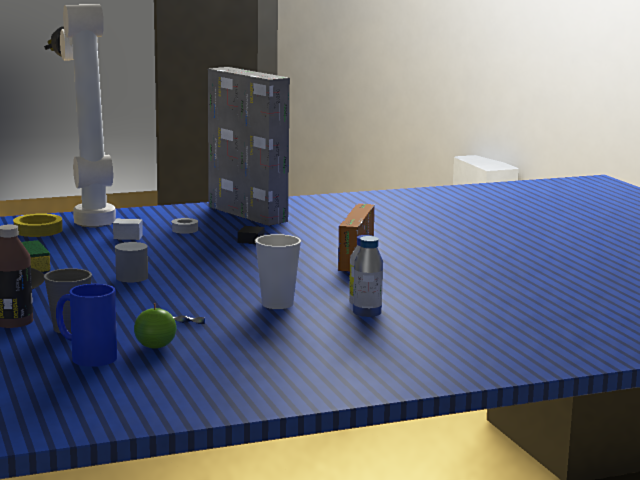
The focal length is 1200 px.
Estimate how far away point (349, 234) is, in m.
2.22
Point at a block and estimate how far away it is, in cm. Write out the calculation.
Pixel: (127, 229)
Edges: (113, 229), (142, 229)
Size in the image = 142 - 113 = 29 px
True size ≈ 5.9 cm
Distance from the camera = focal length · true size / size in the image = 1200 · 5.9 / 29 = 244.1 cm
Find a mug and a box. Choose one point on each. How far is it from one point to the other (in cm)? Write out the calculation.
Mug: pixel (90, 324), depth ≈ 173.7 cm
Box: pixel (248, 144), depth ≈ 255.5 cm
Gap in the image plane ≈ 37.3 cm
Depth gap = 255.5 - 173.7 = 81.8 cm
Straight-line distance = √(gap in the image plane² + depth gap²) = √(37.3² + 81.8²) = 89.9 cm
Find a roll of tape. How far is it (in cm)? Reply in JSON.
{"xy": [38, 225], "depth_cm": 242.8}
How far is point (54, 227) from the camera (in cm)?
244.9
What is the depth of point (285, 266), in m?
2.00
